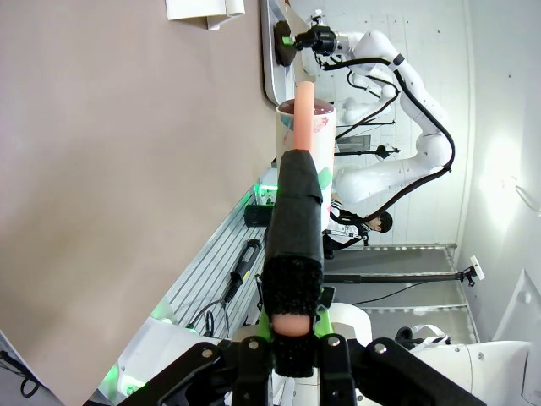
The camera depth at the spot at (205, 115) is 47.1 centimetres.
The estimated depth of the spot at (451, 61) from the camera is 315.9 centimetres.
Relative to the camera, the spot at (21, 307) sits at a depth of 16.9 centimetres.
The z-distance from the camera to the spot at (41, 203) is 19.7 centimetres.
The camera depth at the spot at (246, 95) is 64.4 centimetres.
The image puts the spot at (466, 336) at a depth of 288.4 centimetres.
